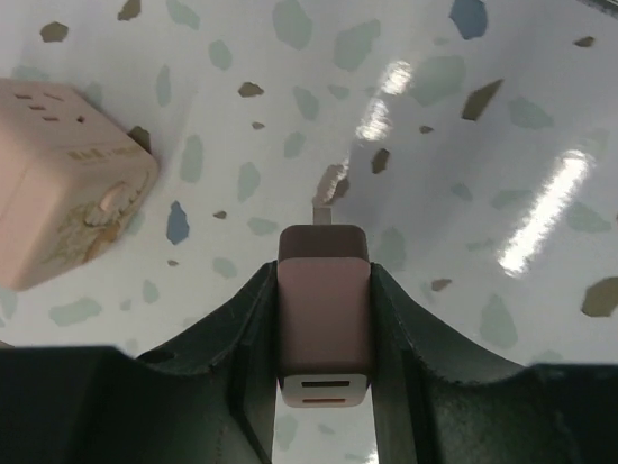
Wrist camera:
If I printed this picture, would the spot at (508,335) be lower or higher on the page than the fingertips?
Lower
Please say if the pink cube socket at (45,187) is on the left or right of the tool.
Left
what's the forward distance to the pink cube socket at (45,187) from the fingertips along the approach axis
Approx. 17 mm
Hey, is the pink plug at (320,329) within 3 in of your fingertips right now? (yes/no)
Yes
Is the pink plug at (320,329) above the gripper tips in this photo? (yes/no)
No
